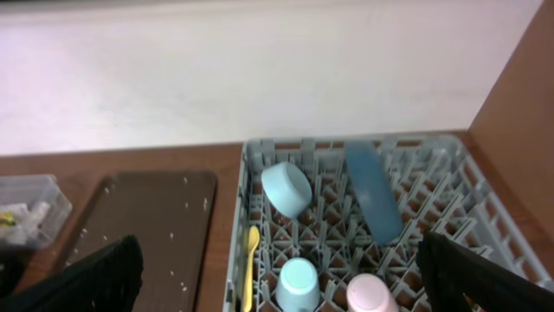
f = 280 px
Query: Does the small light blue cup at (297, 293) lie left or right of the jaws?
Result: right
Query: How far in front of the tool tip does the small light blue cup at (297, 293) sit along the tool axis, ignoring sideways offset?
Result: 0.220 m
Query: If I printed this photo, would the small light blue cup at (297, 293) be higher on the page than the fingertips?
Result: no
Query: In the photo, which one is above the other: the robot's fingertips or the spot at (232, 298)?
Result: the robot's fingertips
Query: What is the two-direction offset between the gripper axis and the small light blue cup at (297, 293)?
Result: right by 0.032 m / down by 0.287 m
